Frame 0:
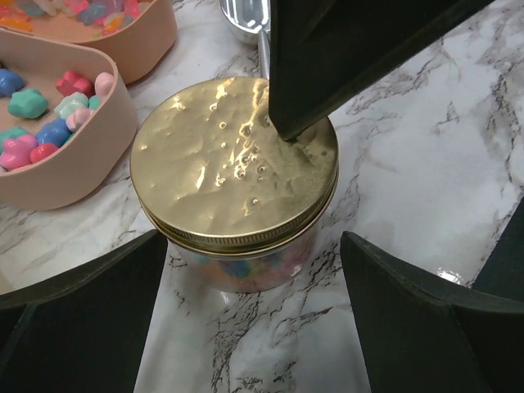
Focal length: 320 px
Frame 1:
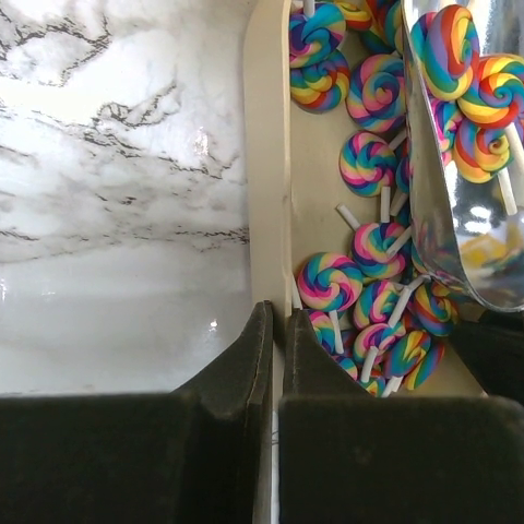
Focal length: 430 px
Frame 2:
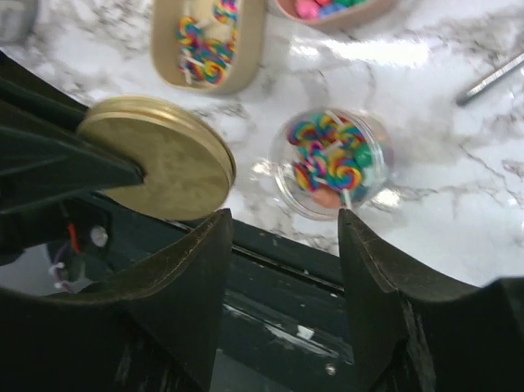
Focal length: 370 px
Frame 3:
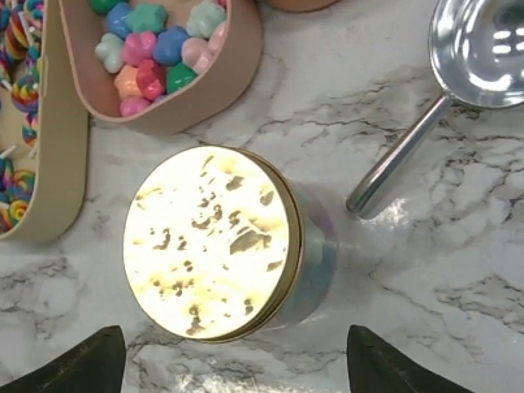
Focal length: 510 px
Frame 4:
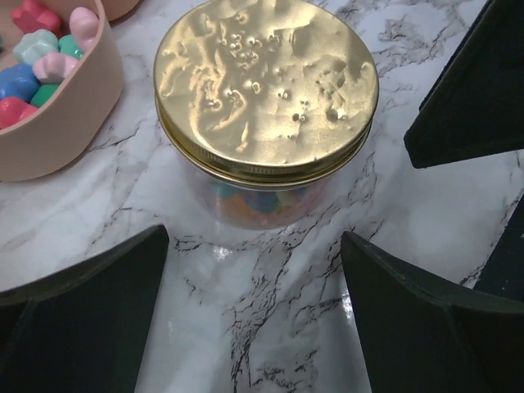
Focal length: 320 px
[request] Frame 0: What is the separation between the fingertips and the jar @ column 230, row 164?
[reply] 43 millimeters
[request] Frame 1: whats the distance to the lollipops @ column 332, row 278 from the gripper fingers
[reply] 29 millimeters
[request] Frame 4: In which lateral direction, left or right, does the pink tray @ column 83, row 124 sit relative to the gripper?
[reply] left
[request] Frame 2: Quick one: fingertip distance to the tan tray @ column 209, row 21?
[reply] 272 millimeters
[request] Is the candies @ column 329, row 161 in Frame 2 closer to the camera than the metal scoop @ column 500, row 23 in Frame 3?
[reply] no
